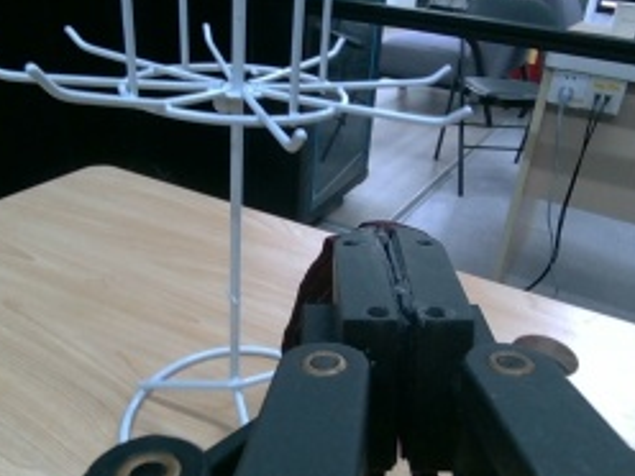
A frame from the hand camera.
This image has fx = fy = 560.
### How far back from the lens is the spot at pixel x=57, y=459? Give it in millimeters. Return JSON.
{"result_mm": 312}

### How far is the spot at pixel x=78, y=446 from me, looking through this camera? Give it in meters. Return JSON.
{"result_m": 0.320}

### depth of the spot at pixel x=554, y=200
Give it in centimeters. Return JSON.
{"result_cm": 148.1}

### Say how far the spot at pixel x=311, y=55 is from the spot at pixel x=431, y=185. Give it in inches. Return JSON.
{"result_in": 40.8}

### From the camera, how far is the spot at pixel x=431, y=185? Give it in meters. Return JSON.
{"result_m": 2.361}

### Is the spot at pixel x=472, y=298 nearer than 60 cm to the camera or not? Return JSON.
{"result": true}

